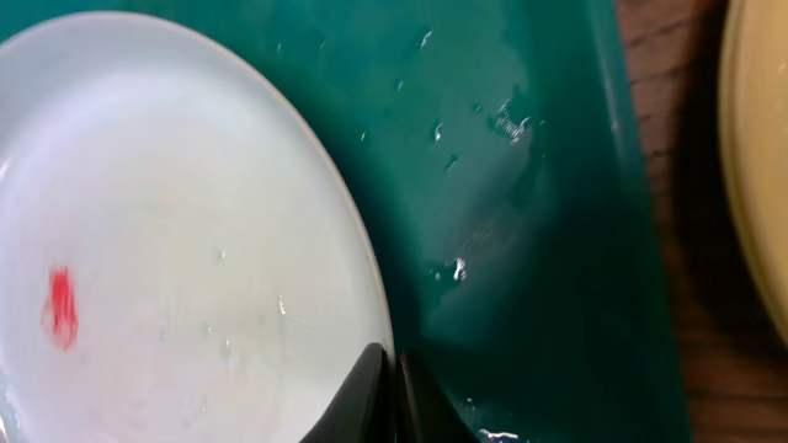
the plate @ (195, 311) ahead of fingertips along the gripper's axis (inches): 1.2
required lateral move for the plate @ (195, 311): left
